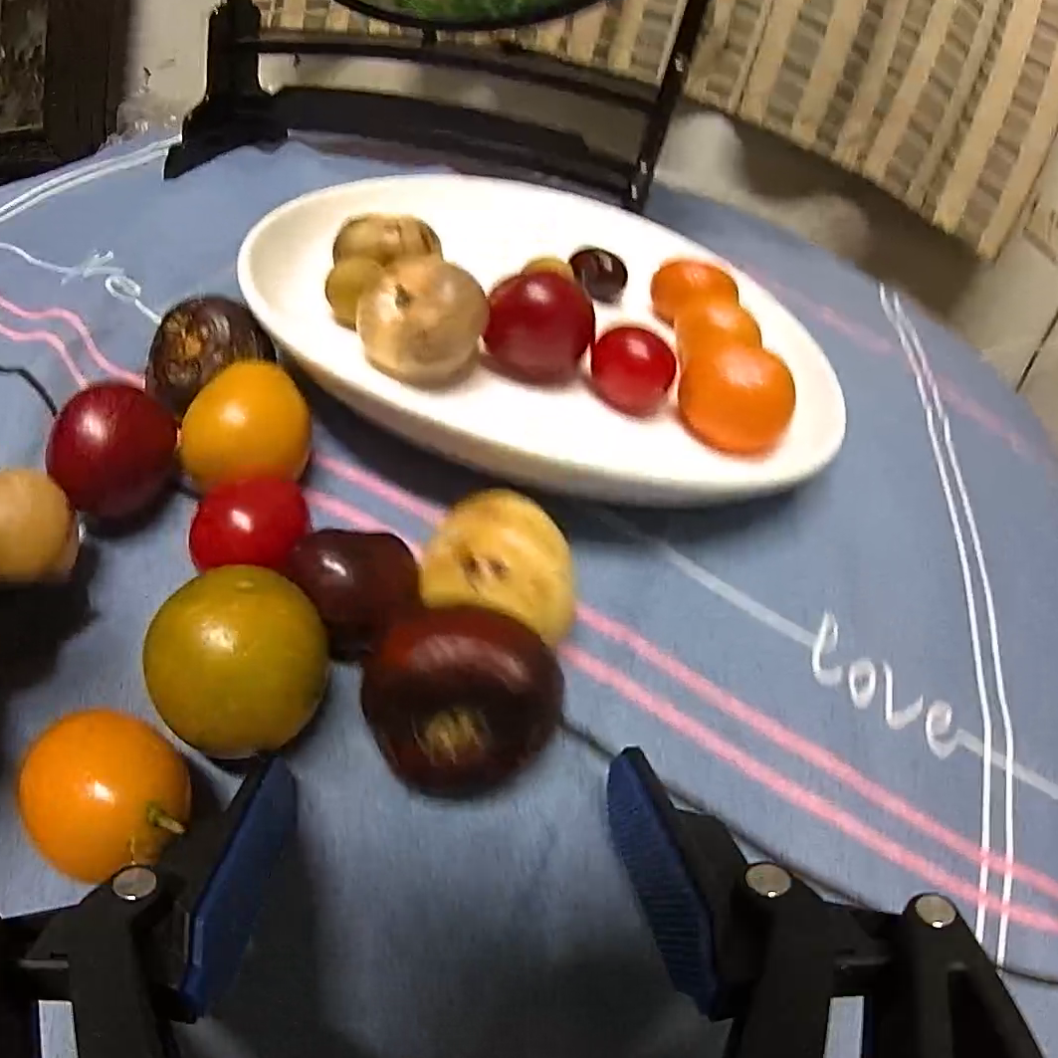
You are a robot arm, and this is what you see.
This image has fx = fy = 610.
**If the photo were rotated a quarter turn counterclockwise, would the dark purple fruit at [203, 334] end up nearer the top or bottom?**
bottom

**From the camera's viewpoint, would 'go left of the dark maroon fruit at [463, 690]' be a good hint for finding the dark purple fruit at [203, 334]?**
yes

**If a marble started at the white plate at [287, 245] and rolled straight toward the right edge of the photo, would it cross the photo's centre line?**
yes

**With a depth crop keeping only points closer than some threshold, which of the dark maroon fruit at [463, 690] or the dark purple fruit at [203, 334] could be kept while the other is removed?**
the dark maroon fruit

